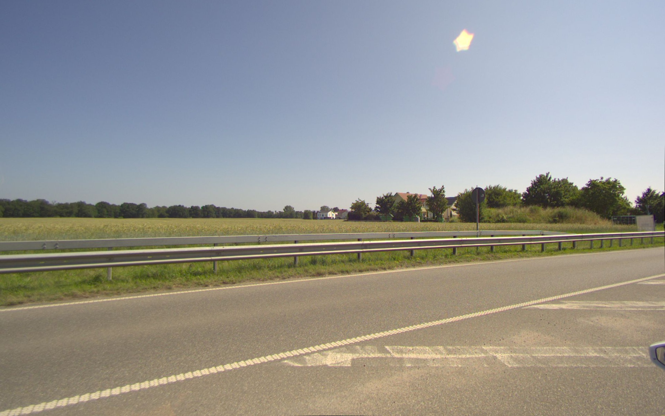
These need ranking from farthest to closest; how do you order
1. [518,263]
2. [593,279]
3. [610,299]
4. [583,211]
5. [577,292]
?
[583,211], [518,263], [593,279], [577,292], [610,299]

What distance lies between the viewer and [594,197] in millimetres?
54729

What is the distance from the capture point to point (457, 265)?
31.5ft

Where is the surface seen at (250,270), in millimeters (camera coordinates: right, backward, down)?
(-1915, -7689, 1298)

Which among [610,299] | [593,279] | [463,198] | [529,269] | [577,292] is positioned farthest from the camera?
[463,198]

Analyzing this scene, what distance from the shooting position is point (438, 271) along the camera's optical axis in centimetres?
829

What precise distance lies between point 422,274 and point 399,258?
71.2 inches

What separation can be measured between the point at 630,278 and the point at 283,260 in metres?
8.06

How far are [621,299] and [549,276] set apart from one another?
2018 millimetres

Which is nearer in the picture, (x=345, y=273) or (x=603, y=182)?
(x=345, y=273)

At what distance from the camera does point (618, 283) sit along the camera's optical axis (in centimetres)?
735

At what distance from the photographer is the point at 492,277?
7709 mm

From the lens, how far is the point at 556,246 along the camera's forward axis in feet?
49.5

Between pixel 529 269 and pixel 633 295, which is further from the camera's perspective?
pixel 529 269

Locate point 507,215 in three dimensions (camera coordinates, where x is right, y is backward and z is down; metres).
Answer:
(30.99, -61.16, 0.92)

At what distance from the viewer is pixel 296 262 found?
8600 mm

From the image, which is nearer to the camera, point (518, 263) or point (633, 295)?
point (633, 295)

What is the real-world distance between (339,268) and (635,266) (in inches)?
333

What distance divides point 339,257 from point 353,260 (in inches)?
23.3

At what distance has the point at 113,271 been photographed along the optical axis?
7.35m

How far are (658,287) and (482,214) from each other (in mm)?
64053

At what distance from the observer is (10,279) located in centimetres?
630

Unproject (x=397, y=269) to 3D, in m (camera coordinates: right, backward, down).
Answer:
(1.54, -8.43, 1.41)
